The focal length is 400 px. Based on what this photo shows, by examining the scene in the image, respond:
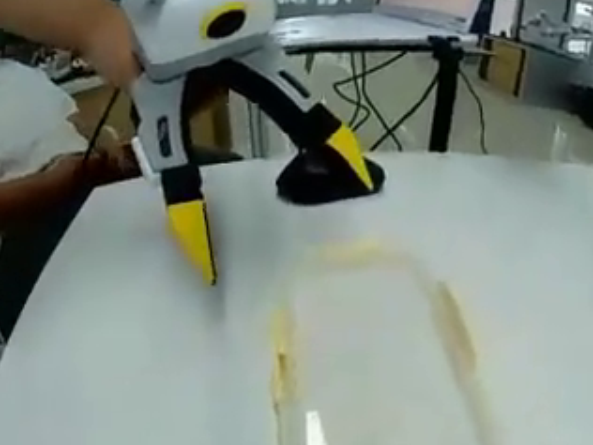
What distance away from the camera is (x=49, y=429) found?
17.8cm

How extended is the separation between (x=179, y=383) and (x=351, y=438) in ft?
0.336

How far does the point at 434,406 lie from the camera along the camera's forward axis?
0.587ft

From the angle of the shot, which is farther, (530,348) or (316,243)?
(316,243)

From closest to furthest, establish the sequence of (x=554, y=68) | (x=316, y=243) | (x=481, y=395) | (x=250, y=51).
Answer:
(x=481, y=395) < (x=250, y=51) < (x=316, y=243) < (x=554, y=68)

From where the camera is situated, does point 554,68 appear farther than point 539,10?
No

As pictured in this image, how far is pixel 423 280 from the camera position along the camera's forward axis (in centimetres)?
26.6

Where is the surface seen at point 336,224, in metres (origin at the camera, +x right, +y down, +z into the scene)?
(0.034, 0.002, 0.334)

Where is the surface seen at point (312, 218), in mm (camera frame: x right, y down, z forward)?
(14, -3, 344)

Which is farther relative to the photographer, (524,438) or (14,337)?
(14,337)

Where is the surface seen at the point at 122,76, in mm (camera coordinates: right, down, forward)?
(-113, -100, 229)

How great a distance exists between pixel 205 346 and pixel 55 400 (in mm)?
107

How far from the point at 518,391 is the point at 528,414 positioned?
16mm

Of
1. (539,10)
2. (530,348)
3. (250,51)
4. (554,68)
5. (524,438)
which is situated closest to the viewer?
(524,438)

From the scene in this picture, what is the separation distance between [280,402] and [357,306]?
0.085m

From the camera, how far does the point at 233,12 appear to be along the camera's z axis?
188mm

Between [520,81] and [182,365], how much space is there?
14.061ft

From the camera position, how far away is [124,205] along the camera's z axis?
1.306ft

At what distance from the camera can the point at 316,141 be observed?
25.1 cm

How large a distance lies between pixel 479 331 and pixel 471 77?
15.243ft

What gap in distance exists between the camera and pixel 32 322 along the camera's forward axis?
0.257 meters

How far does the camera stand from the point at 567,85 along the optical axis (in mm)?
3380

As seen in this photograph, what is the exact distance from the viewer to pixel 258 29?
0.699 ft
